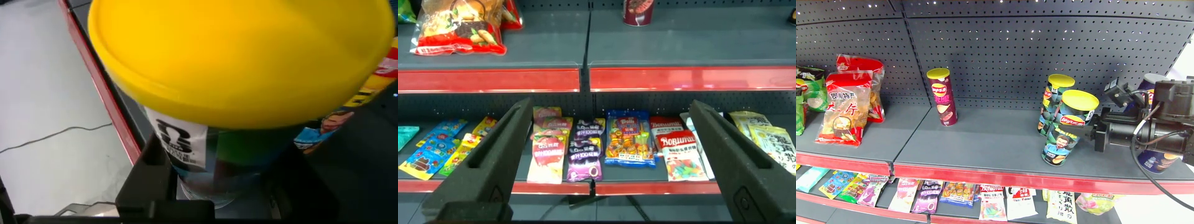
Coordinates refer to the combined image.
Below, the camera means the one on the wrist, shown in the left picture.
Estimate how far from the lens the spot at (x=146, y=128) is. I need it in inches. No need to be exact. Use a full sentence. The spot at (x=146, y=128) appears at a camera distance of 11 inches.
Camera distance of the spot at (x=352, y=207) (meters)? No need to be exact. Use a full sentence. The range from the camera to the spot at (x=352, y=207) is 0.22 meters.
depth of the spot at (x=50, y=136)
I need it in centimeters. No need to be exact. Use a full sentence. The spot at (x=50, y=136) lies at roughly 121 centimeters from the camera.
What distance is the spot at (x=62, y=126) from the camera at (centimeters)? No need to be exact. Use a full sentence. In camera coordinates, the spot at (x=62, y=126) has a depth of 123 centimeters.
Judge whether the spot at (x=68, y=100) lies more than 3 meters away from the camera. no
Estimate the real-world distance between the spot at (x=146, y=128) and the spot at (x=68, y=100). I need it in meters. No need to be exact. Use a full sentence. The spot at (x=146, y=128) and the spot at (x=68, y=100) are 1.26 meters apart.
